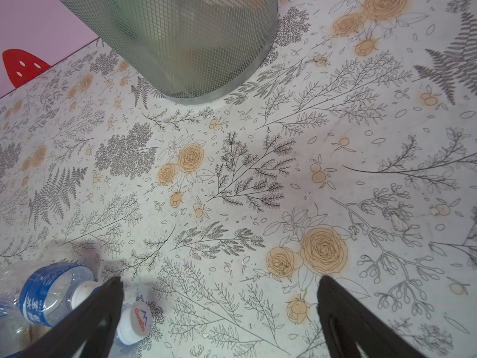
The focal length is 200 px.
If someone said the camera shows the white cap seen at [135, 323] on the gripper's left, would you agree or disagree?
Agree

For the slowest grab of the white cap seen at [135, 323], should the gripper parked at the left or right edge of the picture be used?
Right

